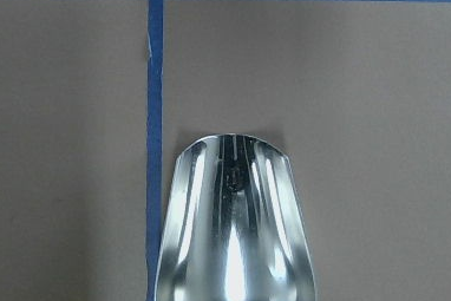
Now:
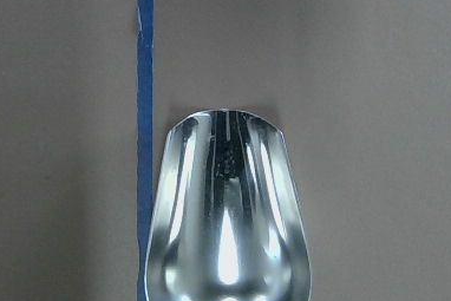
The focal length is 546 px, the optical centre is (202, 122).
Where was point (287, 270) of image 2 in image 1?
[293, 292]
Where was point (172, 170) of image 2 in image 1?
[182, 192]
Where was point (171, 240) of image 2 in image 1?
[180, 261]
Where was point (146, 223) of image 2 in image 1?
[156, 244]
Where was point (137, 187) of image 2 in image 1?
[146, 208]
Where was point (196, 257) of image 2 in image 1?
[204, 278]
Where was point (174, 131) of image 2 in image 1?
[183, 155]
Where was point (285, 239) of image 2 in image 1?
[290, 260]
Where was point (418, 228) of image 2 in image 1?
[419, 250]
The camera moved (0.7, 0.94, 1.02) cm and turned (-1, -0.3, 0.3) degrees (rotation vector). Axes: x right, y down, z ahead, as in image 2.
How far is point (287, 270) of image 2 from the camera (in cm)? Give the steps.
Match in image 1: (293, 292)
Lens distortion: small
Corrected for the turn = (293, 292) rotated by (1, 0.3, -0.3) degrees = (296, 281)
Disparity in y = 281 − 270 = 11 px
Pixels from centre = 281 − 122 = 159 px
Depth = (focal length × move down − pixels from centre × move ahead) ÷ disparity = (546 × 0.94 − 159 × 1.02) ÷ 11 = (513.24 − 162.18) ÷ 11 = 351.06 ÷ 11 = 31.9 cm
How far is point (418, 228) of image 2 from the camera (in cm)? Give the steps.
Match in image 1: (419, 250)
Lens distortion: small
Corrected for the turn = (419, 250) rotated by (1, 0.3, -0.3) degrees = (422, 239)
Disparity in y = 239 − 228 = 11 px
Pixels from centre = 239 − 122 = 117 px
Depth = (focal length × move down − pixels from centre × move ahead) ÷ disparity = (546 × 0.94 − 117 × 1.02) ÷ 11 = (513.24 − 119.34) ÷ 11 = 393.9 ÷ 11 = 35.8 cm
